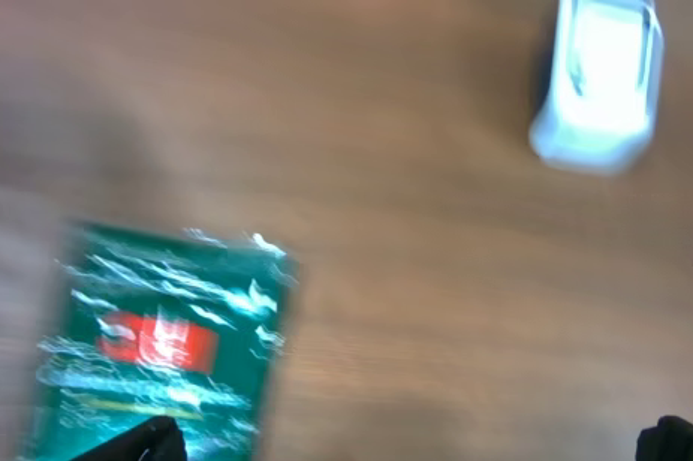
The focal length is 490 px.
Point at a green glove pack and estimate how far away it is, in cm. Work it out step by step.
Pixel: (160, 349)
Endpoints: (40, 344), (262, 397)
Size in the image = √((262 - 40)² + (397 - 344)²) = 228 px
True size ≈ 14.8 cm
Distance = focal length × true size / size in the image = 490 × 14.8 / 228 = 31.8 cm
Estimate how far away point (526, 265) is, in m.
0.414
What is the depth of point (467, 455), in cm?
36.0
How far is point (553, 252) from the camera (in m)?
0.424
